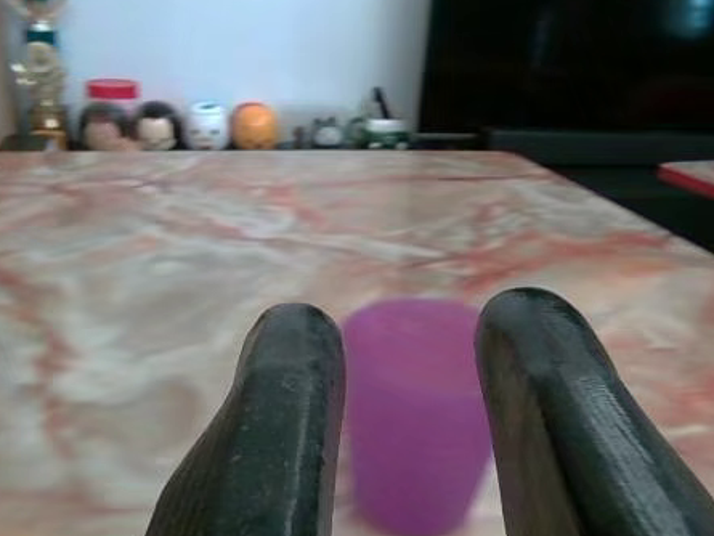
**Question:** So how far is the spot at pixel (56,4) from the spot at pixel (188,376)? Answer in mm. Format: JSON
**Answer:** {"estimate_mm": 1236}

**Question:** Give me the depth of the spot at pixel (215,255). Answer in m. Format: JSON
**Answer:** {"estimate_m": 0.536}

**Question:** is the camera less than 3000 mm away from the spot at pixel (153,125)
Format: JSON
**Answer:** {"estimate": true}

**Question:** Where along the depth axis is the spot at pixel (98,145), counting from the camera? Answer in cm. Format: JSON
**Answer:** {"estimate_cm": 132.3}

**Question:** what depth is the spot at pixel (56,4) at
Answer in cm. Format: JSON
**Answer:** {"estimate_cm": 133.0}

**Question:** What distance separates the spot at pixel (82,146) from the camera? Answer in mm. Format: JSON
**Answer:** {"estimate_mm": 1361}

